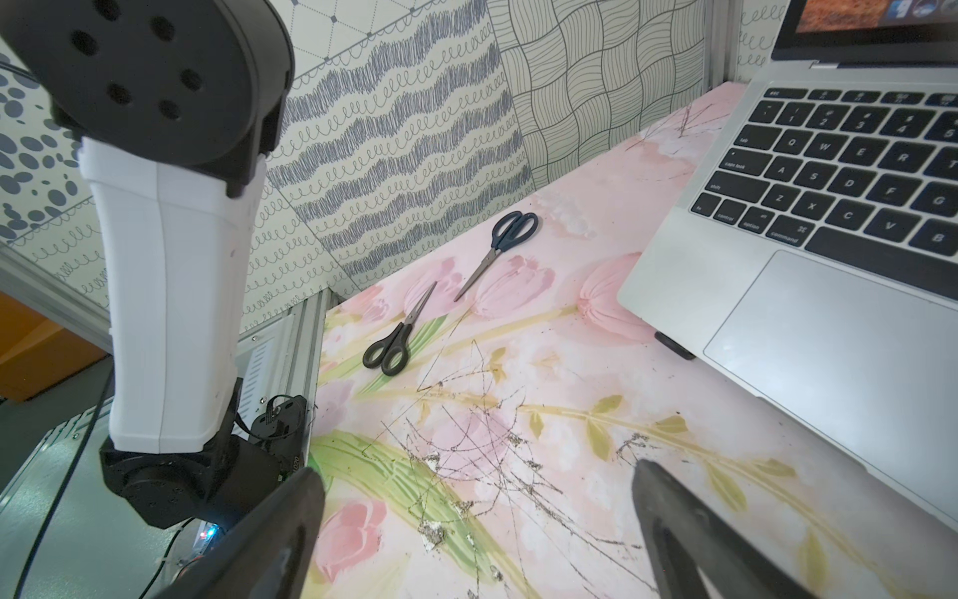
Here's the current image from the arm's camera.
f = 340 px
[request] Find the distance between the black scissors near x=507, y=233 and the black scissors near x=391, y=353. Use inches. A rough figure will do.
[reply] It comes to 8 in.
